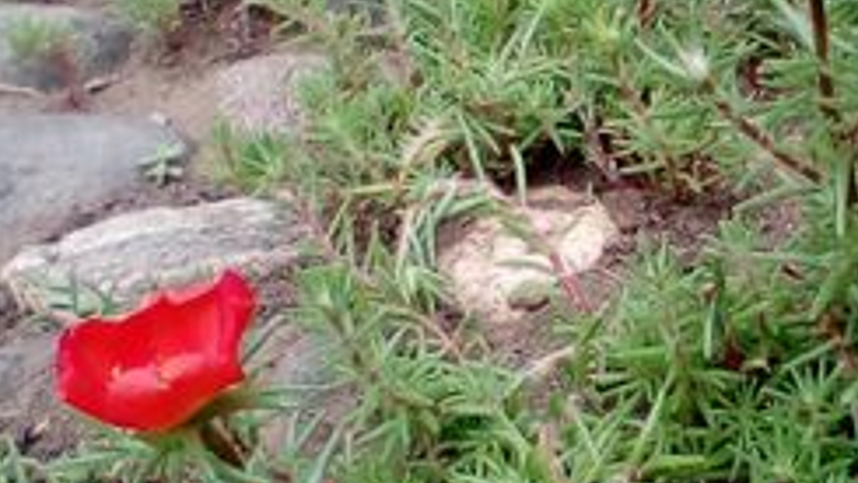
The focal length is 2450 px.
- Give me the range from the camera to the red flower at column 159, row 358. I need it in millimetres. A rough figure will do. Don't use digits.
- Six hundred one millimetres.
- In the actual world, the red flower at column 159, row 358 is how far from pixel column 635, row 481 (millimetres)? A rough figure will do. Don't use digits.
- One hundred ninety-six millimetres.
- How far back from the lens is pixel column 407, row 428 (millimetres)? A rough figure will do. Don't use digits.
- Seven hundred sixty-eight millimetres.
